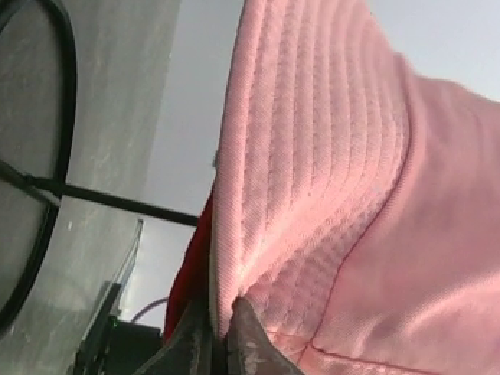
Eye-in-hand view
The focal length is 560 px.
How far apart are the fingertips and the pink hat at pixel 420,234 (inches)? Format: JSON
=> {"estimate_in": 4.0}
